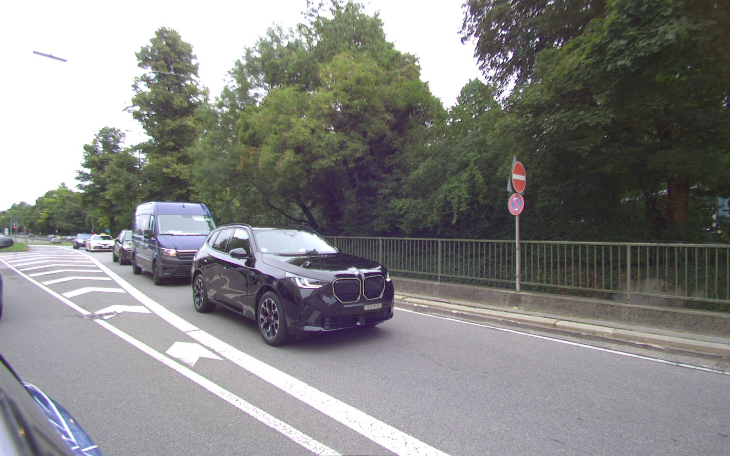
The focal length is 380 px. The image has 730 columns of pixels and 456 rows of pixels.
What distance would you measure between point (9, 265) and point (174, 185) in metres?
19.1

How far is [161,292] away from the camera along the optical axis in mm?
9804

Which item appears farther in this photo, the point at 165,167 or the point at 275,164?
the point at 165,167

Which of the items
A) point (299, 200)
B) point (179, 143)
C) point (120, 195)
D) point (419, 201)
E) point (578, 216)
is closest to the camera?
point (578, 216)

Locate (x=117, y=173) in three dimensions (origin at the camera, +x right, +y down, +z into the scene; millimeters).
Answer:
(-22134, -4708, 34706)

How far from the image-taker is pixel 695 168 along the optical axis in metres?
8.96

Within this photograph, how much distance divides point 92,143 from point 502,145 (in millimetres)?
57063

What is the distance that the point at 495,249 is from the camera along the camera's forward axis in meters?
14.3

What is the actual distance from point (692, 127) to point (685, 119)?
1077 millimetres

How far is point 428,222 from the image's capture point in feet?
56.4

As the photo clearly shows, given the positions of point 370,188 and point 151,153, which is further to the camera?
point 151,153

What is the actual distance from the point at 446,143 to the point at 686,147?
259 inches

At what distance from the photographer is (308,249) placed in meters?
6.86

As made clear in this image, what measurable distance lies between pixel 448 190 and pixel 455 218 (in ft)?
5.94

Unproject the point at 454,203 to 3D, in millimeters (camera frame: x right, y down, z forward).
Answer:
(3261, -794, 13051)

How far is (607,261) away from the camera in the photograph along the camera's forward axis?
11.8 metres

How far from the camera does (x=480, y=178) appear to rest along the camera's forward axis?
1238 cm

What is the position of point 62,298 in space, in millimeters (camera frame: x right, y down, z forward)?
(-6971, 1646, 8916)

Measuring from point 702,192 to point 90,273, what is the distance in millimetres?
21599

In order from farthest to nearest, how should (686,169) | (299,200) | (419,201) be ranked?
1. (299,200)
2. (419,201)
3. (686,169)

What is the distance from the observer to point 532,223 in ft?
43.5

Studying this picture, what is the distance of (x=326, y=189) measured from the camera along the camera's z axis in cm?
2226

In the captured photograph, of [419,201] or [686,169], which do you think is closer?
[686,169]
